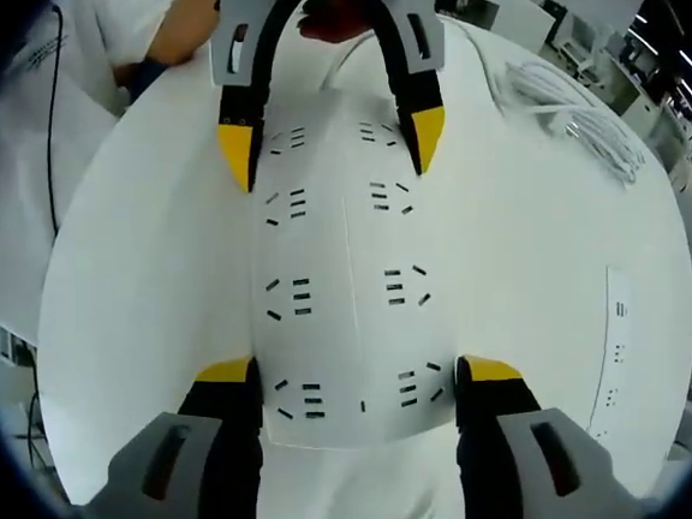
Query: How much is the distance from the surface at (x=272, y=293) to the surface at (x=383, y=65)?
Result: 24.1 cm
Query: How much is the distance from the surface at (x=449, y=52) to the surface at (x=459, y=176)?
Result: 21.7 cm
Query: How much is the distance from the surface at (x=547, y=139) to the surface at (x=413, y=220)?
Result: 21.1 cm
Query: From where this photo was taken, how far away is the surface at (x=272, y=293)?
Result: 11.3 cm
Query: Say which is more distant from the camera: the surface at (x=449, y=52) or the surface at (x=327, y=173).
Result: The surface at (x=449, y=52)
Query: Give the depth of the surface at (x=547, y=139) relative to the camera.
Result: 18.0 cm
Query: For this image, determine the depth of the surface at (x=413, y=220).
Result: 12.2 cm
